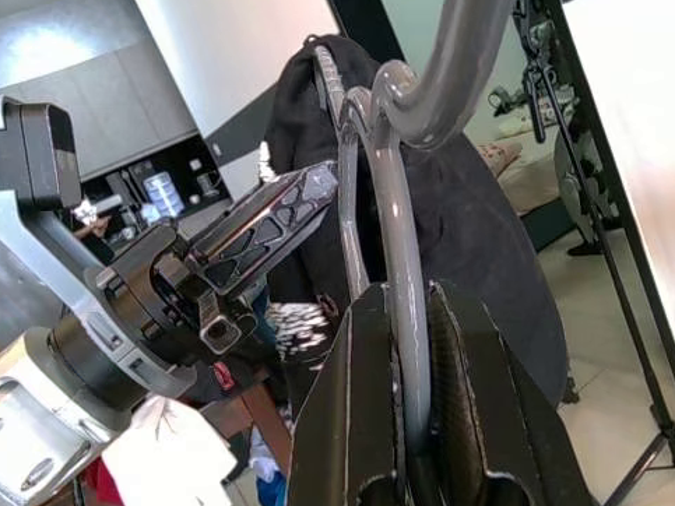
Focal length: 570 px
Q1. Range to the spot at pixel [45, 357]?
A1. About 21.0cm

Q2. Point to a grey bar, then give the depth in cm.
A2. [393, 172], 8.9cm

